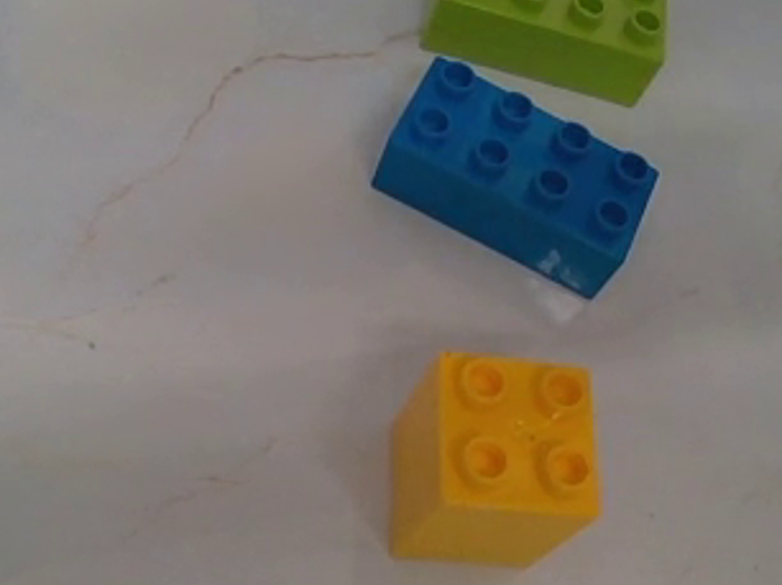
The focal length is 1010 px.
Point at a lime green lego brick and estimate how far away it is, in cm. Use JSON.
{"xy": [527, 6], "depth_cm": 26.1}
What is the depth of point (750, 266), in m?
0.270
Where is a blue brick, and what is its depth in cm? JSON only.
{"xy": [514, 177], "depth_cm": 24.0}
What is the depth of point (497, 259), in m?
0.253
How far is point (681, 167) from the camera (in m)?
0.278
